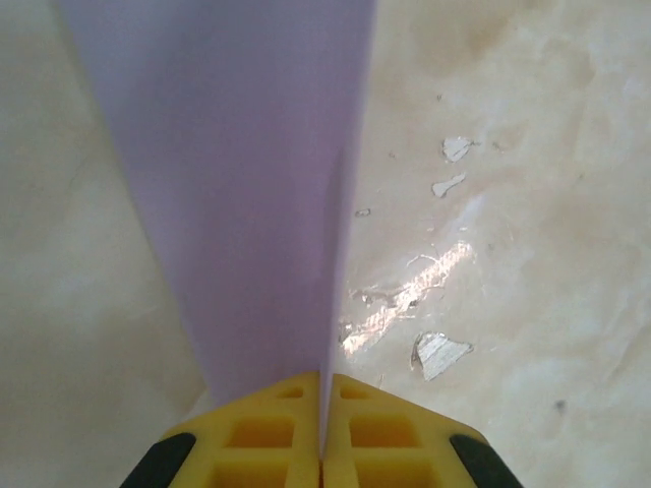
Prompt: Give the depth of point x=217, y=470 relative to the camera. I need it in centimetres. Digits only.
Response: 5.8

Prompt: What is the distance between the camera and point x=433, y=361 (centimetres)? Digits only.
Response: 11.2

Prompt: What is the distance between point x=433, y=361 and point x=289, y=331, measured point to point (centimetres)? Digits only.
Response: 4.2

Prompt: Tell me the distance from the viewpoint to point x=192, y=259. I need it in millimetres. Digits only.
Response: 96

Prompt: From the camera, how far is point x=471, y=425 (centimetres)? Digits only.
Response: 11.5

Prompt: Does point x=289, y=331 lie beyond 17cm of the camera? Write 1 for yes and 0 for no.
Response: 0

